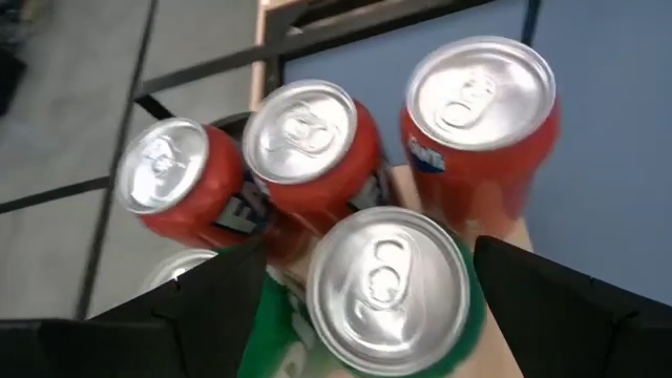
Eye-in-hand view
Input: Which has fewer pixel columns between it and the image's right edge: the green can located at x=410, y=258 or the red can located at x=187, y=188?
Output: the green can
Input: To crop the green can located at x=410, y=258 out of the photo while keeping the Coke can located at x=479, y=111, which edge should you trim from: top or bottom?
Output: bottom
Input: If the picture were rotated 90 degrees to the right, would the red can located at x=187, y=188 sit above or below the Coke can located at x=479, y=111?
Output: above
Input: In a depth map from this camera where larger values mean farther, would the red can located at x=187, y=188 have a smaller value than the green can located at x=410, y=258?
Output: no
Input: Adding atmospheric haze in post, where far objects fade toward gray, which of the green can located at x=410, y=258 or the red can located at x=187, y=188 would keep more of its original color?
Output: the green can
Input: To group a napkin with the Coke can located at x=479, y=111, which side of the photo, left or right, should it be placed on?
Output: right
